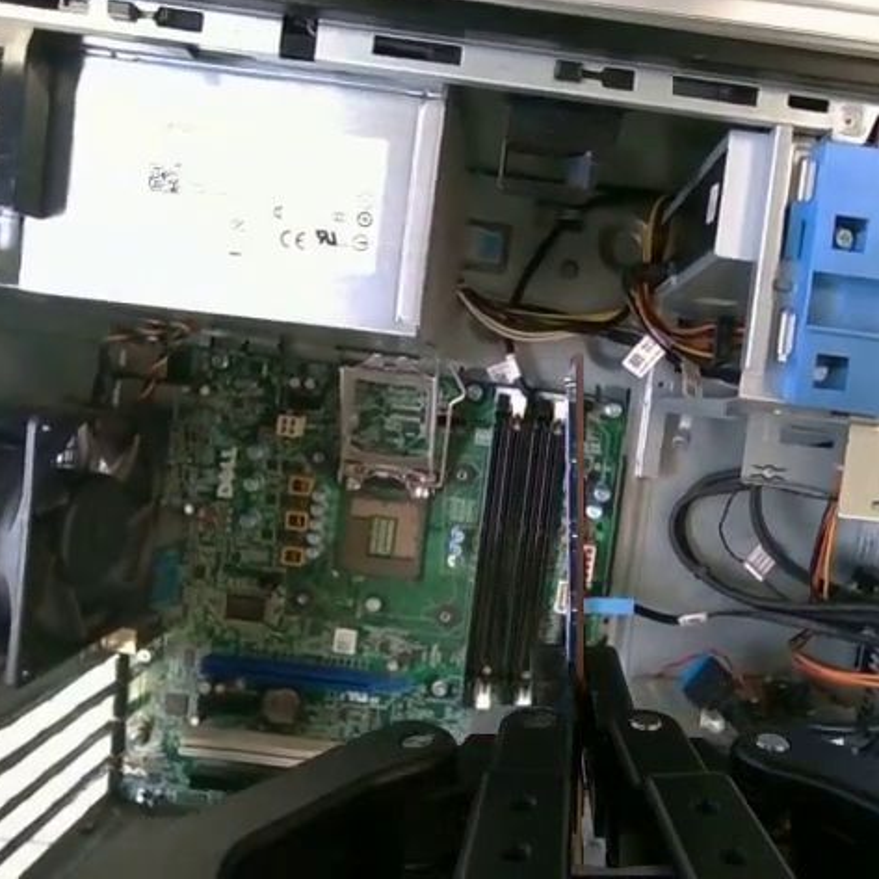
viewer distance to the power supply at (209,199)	233 mm
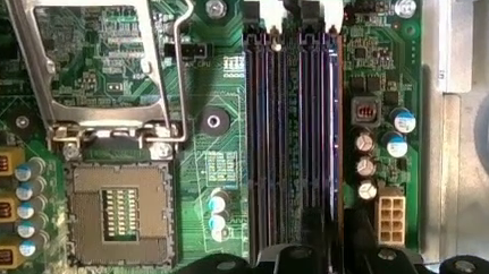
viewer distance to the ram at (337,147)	157 mm
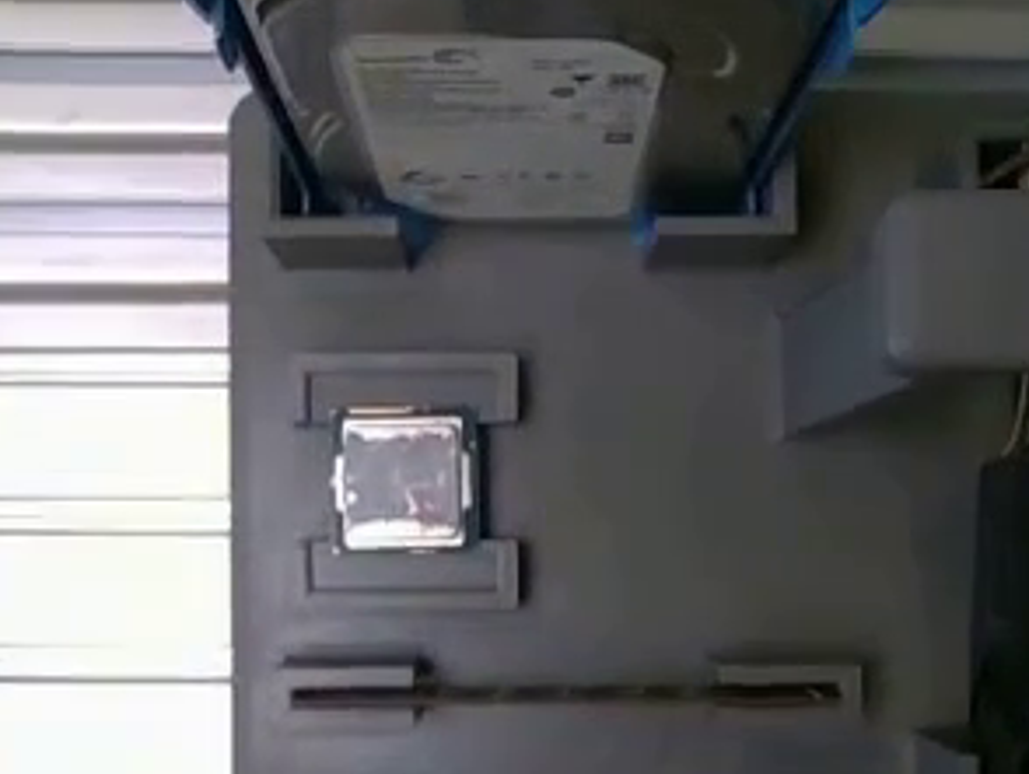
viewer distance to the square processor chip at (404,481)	346 mm
